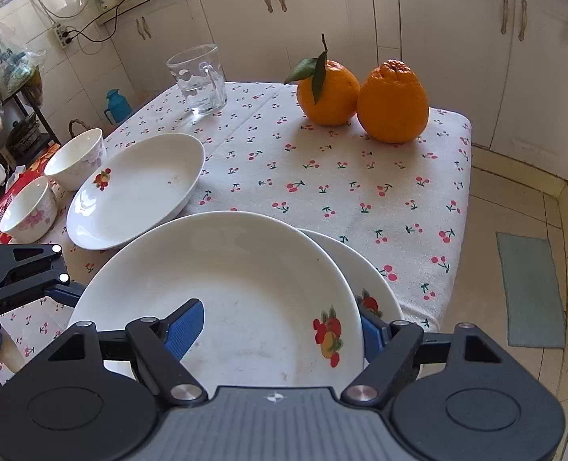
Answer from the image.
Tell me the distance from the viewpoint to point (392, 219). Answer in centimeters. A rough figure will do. roughly 25 centimetres
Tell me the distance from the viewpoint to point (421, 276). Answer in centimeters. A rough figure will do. roughly 21 centimetres
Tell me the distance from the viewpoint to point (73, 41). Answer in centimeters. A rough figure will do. roughly 116 centimetres
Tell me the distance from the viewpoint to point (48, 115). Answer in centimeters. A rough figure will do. roughly 124 centimetres
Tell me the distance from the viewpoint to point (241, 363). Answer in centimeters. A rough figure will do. roughly 14 centimetres
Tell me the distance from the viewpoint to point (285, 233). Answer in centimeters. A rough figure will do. roughly 16 centimetres
